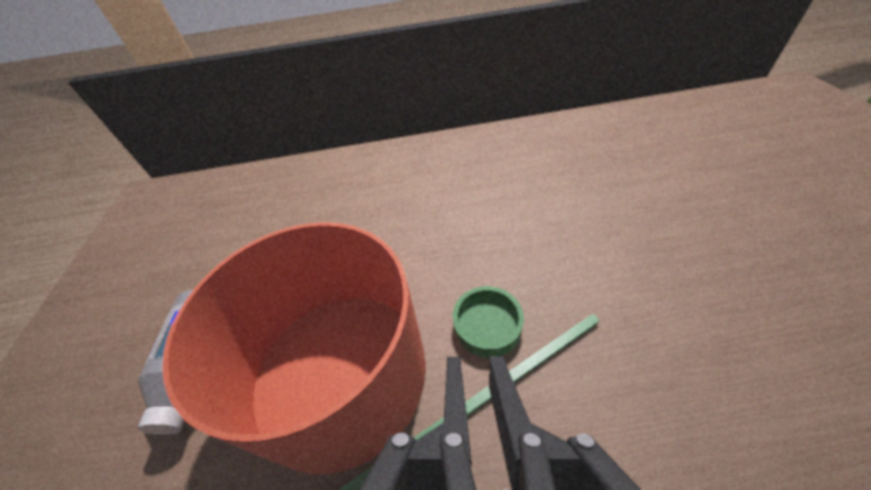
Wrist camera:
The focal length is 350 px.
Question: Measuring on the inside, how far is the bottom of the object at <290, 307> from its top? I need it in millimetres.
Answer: ~114 mm

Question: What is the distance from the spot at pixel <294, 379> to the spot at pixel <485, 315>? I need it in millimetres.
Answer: ~193 mm

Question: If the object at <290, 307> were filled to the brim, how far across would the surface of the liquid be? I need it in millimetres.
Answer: ~161 mm

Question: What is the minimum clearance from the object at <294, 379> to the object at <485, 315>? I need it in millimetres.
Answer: ~34 mm

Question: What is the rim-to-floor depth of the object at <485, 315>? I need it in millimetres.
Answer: ~15 mm

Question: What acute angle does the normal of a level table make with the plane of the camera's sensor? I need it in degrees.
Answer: ~49 degrees

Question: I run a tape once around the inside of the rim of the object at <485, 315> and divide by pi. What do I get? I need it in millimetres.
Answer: ~59 mm

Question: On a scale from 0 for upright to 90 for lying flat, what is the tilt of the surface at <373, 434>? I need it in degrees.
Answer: ~1 degree

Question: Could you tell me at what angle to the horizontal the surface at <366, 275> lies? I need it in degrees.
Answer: ~89 degrees

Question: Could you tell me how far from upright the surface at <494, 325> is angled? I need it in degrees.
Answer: ~90 degrees

